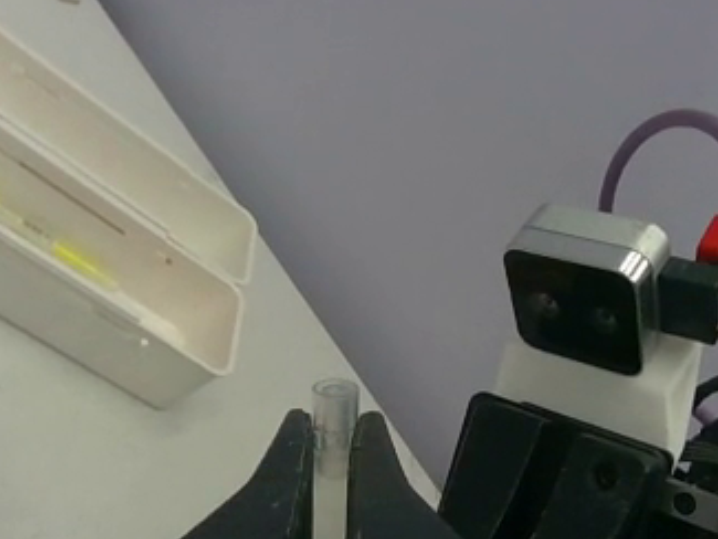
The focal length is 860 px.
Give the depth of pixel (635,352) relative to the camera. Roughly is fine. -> 24 cm
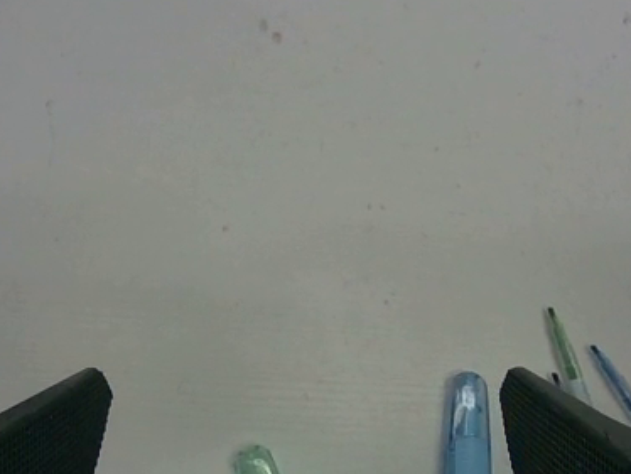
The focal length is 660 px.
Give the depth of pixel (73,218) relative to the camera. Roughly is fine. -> 37 cm
